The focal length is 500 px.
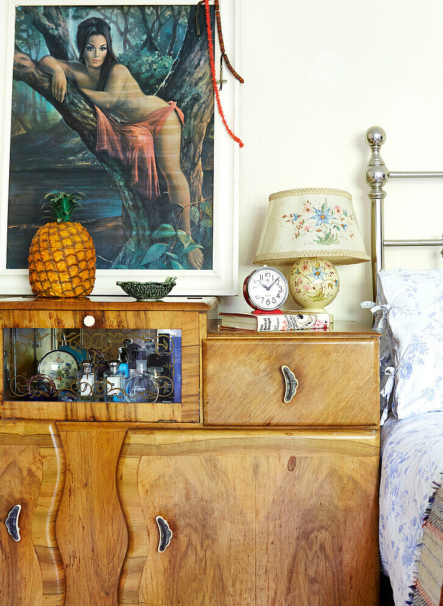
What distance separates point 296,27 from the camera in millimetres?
1666

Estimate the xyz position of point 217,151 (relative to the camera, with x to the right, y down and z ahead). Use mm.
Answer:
(-12, -499, 1627)

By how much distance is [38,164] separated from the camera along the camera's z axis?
5.40ft

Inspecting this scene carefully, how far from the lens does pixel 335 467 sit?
3.88ft

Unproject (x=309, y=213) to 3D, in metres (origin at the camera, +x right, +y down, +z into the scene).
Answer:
(0.25, -0.25, 1.41)

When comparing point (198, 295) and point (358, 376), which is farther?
point (198, 295)

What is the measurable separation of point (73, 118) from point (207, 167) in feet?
1.56

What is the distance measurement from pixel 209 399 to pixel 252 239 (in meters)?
0.67

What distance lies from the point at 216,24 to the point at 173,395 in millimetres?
1216

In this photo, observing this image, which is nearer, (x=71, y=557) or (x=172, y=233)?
(x=71, y=557)

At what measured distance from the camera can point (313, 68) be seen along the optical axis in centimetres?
167

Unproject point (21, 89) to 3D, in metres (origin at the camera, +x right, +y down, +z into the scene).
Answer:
(-0.67, -0.71, 1.65)

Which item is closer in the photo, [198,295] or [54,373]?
[54,373]

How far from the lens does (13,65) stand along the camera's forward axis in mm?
1659

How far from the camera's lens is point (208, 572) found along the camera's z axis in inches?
47.0

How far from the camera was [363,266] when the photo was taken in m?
1.69

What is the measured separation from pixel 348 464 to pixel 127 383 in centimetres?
57

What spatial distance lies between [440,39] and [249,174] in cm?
78

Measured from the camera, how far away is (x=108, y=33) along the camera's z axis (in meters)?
1.64

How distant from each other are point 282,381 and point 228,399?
138mm

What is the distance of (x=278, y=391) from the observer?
1.21 metres
